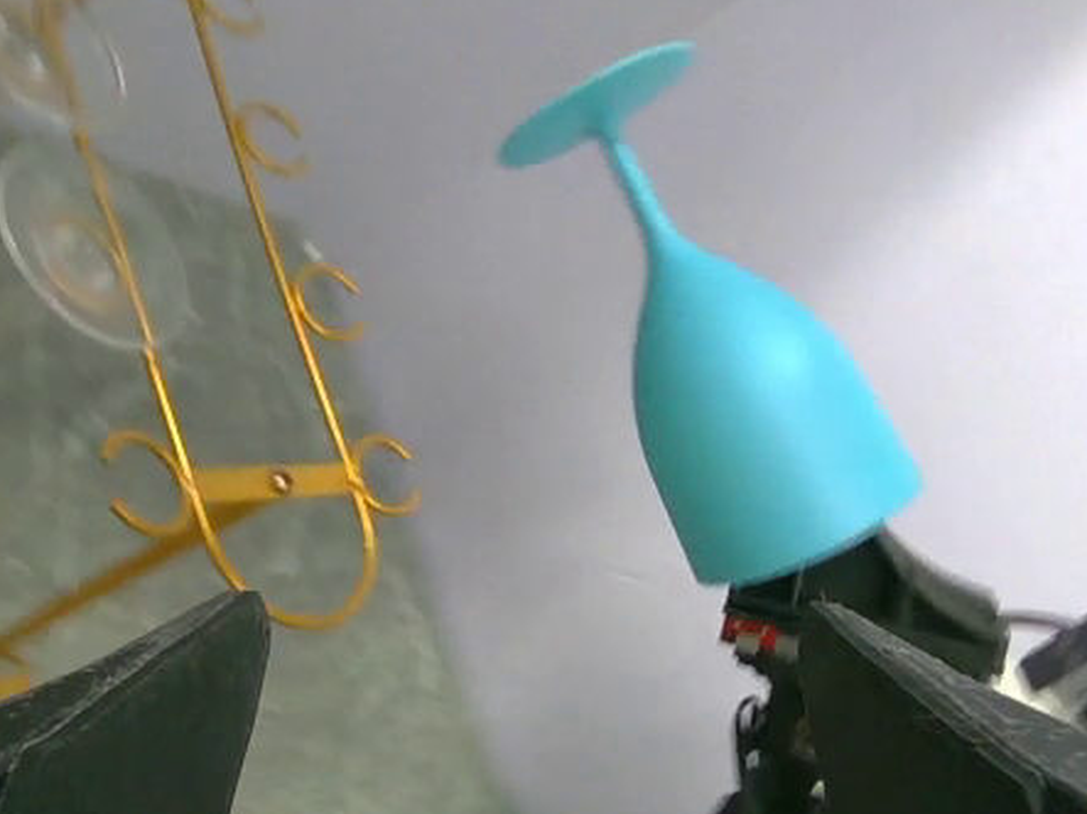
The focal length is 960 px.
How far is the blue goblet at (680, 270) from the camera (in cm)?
30.9
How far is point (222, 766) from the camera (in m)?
0.12
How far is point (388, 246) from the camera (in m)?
1.07
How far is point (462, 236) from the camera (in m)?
1.02
